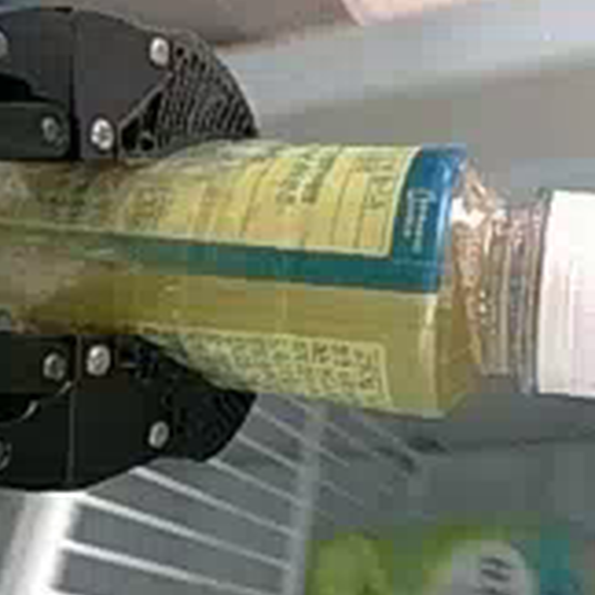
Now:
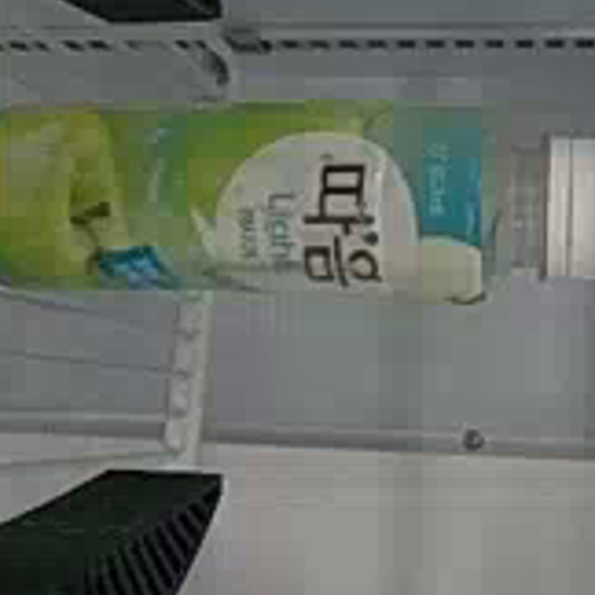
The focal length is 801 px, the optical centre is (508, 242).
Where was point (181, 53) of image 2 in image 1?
[383, 458]
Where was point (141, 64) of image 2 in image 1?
[369, 475]
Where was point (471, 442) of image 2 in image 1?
out of view
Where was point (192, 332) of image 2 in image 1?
out of view
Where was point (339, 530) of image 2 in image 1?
out of view
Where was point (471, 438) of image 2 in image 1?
out of view
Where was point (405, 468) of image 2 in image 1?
out of view
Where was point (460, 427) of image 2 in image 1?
out of view
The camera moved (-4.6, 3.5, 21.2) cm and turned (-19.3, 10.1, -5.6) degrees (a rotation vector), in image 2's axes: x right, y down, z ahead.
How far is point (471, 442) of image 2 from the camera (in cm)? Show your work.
In image 1: out of view, so can't triangulate
Depth ≈ 37.4 cm
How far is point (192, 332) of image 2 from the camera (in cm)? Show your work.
In image 1: out of view, so can't triangulate
Depth ≈ 36.5 cm
